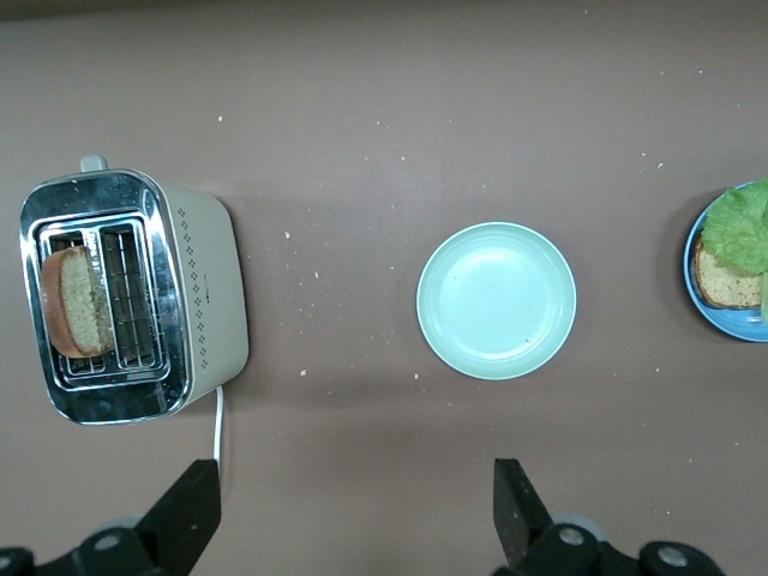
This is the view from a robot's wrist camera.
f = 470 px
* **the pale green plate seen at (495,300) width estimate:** 0.199 m
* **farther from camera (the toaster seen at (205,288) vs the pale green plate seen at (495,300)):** the pale green plate
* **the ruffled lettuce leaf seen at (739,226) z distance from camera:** 0.548 m
